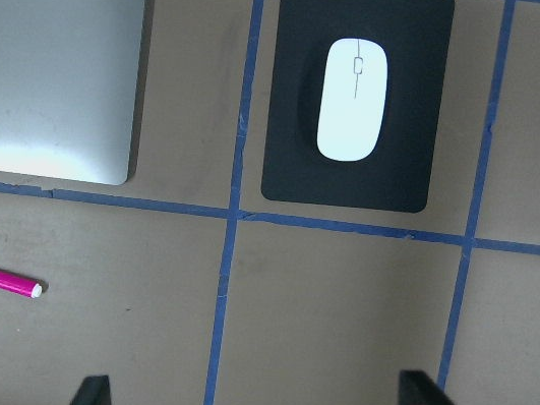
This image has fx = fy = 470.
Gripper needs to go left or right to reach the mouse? right
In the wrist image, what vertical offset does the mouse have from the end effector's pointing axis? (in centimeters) 12.0 centimetres up
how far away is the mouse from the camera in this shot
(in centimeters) 43.5 centimetres
